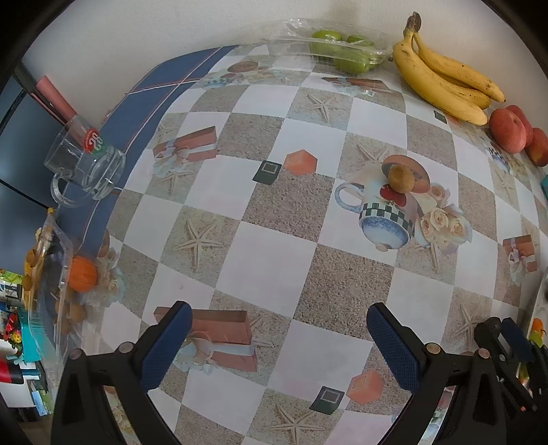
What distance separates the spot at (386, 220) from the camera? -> about 6.2in
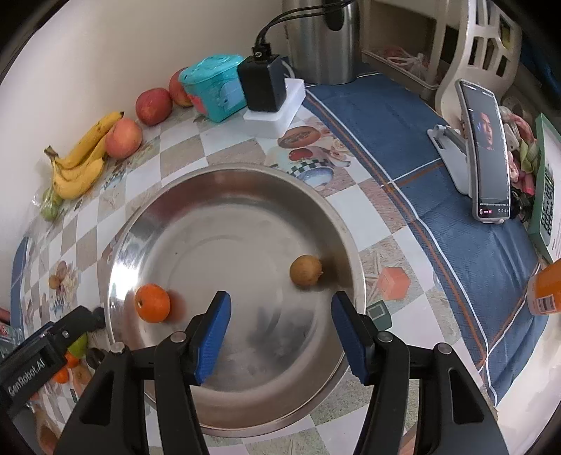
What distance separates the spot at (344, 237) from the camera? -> about 5.8in
